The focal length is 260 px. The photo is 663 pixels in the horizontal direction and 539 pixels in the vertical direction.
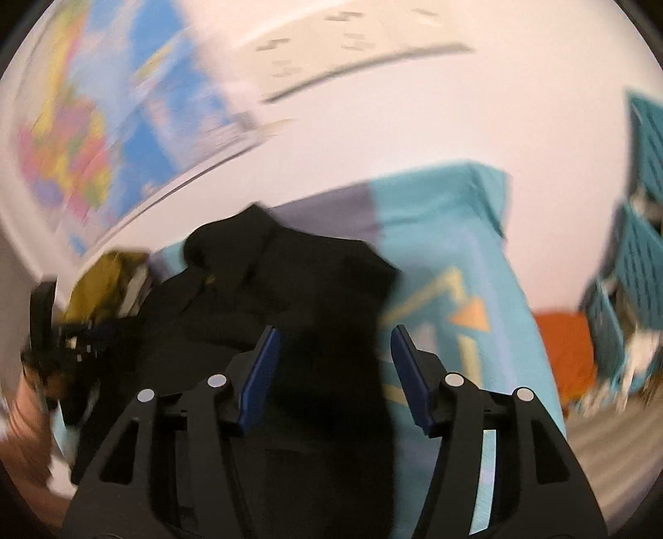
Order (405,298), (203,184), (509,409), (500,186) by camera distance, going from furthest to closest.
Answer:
(203,184) → (500,186) → (405,298) → (509,409)

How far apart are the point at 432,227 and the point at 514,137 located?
0.160 meters

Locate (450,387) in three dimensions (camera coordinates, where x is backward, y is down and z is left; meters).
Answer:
(-0.073, 0.039, -0.039)

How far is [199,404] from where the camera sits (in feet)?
0.207

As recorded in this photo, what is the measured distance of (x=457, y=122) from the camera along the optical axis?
22.4 cm

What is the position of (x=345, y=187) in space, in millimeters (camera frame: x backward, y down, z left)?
(-307, -106, -14)

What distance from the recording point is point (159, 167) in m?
0.309

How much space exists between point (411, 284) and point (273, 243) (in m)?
0.158

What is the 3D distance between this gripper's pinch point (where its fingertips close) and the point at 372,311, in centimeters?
8.0

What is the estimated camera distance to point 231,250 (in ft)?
0.932

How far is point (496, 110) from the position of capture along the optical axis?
19.9cm

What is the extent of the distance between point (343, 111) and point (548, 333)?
604mm

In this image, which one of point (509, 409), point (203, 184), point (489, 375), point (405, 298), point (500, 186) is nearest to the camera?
point (509, 409)

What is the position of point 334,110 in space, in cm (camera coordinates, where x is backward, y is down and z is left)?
(-24.3, -18.1, -0.1)

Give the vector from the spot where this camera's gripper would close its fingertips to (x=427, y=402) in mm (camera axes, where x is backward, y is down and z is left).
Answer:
(57, 6, -30)

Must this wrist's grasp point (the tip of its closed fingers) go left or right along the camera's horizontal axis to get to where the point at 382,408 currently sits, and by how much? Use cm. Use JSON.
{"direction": "right", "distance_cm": 3.0}

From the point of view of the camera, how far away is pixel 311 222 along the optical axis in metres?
0.335

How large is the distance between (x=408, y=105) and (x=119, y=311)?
1.783ft

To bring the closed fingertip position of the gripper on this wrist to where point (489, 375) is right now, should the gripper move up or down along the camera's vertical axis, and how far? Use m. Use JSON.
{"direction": "down", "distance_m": 0.030}

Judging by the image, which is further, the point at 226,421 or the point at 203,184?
the point at 203,184

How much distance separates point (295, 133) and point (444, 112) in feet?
0.571

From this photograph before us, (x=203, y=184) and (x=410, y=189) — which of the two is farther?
(x=203, y=184)

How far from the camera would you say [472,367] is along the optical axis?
14.3cm

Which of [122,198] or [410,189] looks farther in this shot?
[122,198]

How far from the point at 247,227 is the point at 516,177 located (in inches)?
13.71

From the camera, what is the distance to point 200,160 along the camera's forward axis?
0.302 metres

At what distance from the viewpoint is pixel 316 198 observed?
0.321 meters
